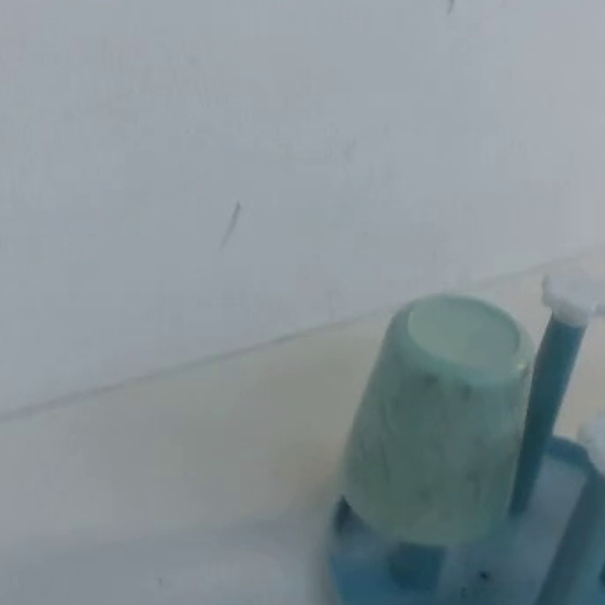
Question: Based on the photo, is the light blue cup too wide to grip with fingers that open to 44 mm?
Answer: Yes.

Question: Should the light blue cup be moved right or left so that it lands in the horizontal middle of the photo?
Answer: Left.

